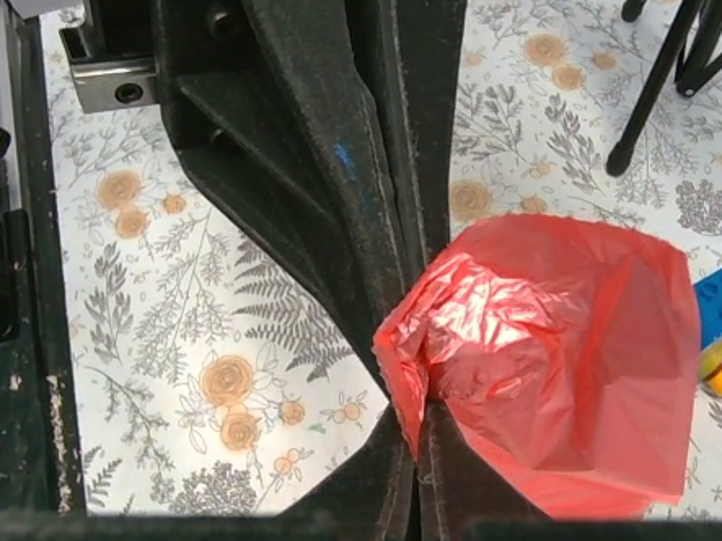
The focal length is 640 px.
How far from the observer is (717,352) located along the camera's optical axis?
1.155 ft

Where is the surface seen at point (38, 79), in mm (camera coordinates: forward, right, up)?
(677, -315, 186)

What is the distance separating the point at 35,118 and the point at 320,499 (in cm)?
66.6

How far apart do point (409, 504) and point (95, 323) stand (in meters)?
0.491

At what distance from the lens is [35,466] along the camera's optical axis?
1.569 feet

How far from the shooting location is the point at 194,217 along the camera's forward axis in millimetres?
563

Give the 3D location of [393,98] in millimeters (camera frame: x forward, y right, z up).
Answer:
(115, 6, 30)

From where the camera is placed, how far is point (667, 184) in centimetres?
51.0

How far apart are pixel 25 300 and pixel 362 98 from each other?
52.1 cm

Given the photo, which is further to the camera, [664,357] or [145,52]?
[145,52]

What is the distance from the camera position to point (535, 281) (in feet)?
0.414

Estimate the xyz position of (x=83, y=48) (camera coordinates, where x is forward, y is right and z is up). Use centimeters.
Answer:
(14.6, -5.9, 4.7)

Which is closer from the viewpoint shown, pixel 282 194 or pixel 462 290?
pixel 462 290

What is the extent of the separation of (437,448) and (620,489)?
5.5cm

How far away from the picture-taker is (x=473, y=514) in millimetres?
77

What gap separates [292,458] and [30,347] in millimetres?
239

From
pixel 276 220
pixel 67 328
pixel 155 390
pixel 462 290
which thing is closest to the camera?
pixel 462 290

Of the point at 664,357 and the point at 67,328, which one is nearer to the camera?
the point at 664,357

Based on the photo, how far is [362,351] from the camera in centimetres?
13.5

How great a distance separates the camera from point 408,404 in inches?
4.65

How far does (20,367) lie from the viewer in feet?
1.712

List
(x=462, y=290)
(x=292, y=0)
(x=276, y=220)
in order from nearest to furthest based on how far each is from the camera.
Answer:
1. (x=292, y=0)
2. (x=462, y=290)
3. (x=276, y=220)

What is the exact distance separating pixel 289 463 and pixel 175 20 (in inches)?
14.51
